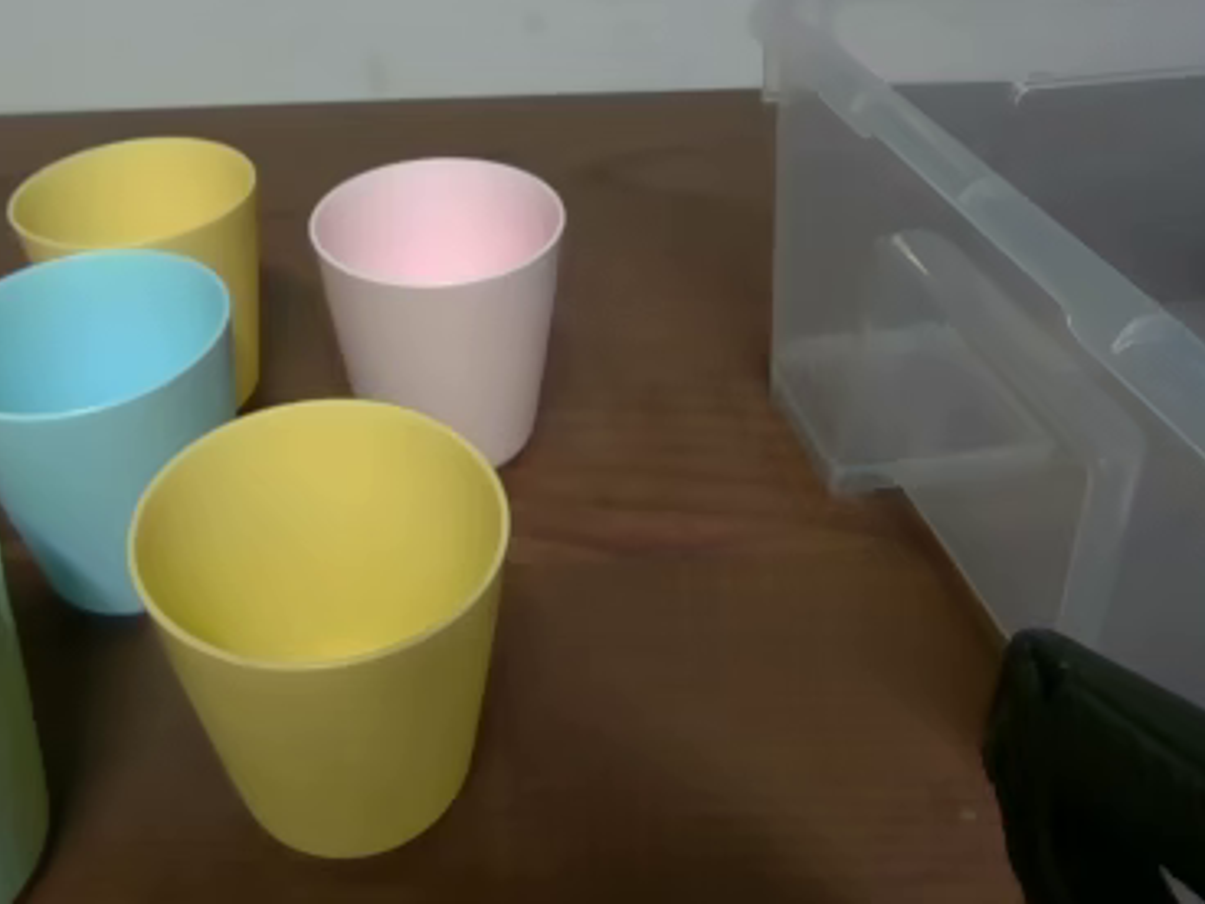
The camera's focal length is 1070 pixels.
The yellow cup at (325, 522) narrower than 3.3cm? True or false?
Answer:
false
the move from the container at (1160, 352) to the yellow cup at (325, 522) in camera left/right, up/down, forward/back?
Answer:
left by 14.9cm, down by 4.3cm, forward by 7.7cm
